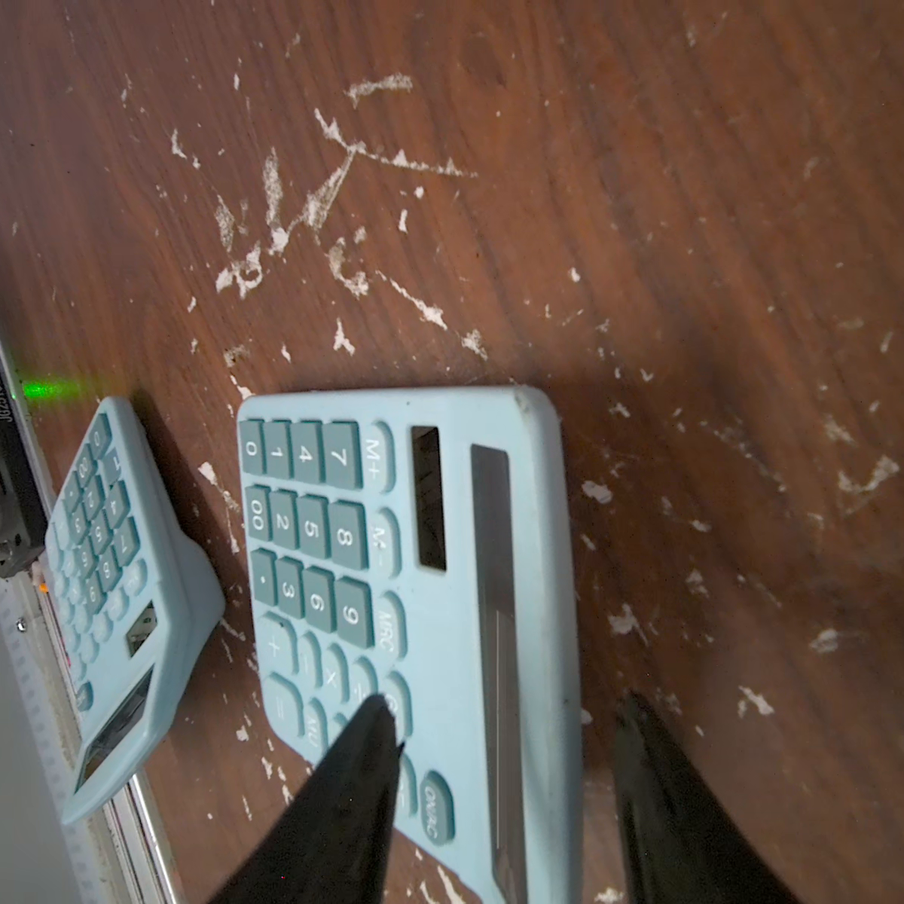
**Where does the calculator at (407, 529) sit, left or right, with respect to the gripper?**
left

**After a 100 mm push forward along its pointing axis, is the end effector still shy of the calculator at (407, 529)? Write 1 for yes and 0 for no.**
0

